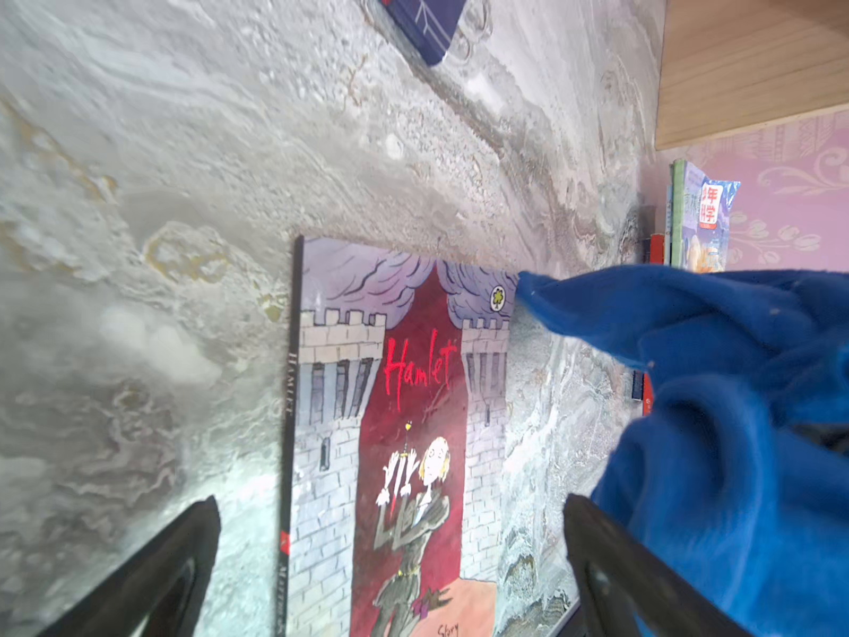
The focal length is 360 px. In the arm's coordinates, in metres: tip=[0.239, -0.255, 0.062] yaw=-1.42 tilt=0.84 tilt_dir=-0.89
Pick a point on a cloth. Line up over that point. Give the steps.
Cloth: at (772, 352)
Where the gripper would land: (298, 452)
Error right in the picture ≈ 0.123 m
Error up in the picture ≈ 0.034 m
Picture right, in the arm's axes = (cos(yaw), sin(yaw)) = (cos(-1.42), sin(-1.42)) = (0.150, -0.989)
Picture up, in the arm's axes = (-sin(yaw), cos(yaw)) = (0.989, 0.150)
Move = error right · picture right + error up · picture up = 0.123 · (0.150, -0.989) + 0.034 · (0.989, 0.150) = (0.052, -0.117) m
New position = tip + move = (0.239, -0.255) + (0.052, -0.117) = (0.291, -0.372) m
Length of the move = √(0.052² + (-0.117)²) = 0.128 m
Lined up before moving (within 0.02 m)? 0.128 ≥ 0.02, so no
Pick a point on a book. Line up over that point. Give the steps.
Book: at (397, 410)
Where the gripper would land: (298, 452)
Error right in the picture ≈ 0.049 m
Error up in the picture ≈ 0.004 m
Picture right, in the arm's axes = (cos(yaw), sin(yaw)) = (cos(-1.42), sin(-1.42)) = (0.150, -0.989)
Picture up, in the arm's axes = (-sin(yaw), cos(yaw)) = (0.989, 0.150)
Move = error right · picture right + error up · picture up = 0.049 · (0.150, -0.989) + 0.004 · (0.989, 0.150) = (0.011, -0.048) m
New position = tip + move = (0.239, -0.255) + (0.011, -0.048) = (0.250, -0.303) m
Length of the move = √(0.011² + (-0.048)²) = 0.049 m
Lined up before moving (within 0.02 m)? 0.049 ≥ 0.02, so no
